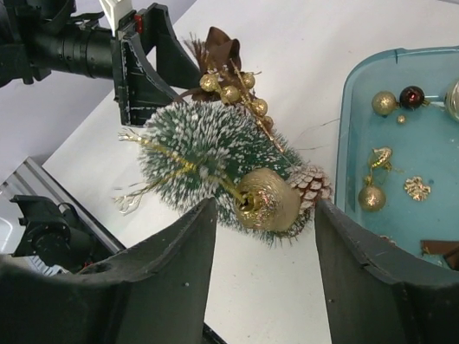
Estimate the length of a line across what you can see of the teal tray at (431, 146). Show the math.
Real size ≈ 27.5 cm
Edge pixels: (437, 48), (437, 238)
Size in pixels = 238 − 48 = 190 px
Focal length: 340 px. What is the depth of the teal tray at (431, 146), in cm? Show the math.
Distance from the camera = focal length × real size / size in pixels = 340 × 27.5 / 190 = 49.2 cm
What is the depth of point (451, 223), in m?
0.453
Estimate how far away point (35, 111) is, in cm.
72.3
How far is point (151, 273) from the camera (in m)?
0.071
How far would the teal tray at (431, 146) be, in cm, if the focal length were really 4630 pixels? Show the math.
Distance from the camera = focal length × real size / size in pixels = 4630 × 27.5 / 190 = 670.1 cm
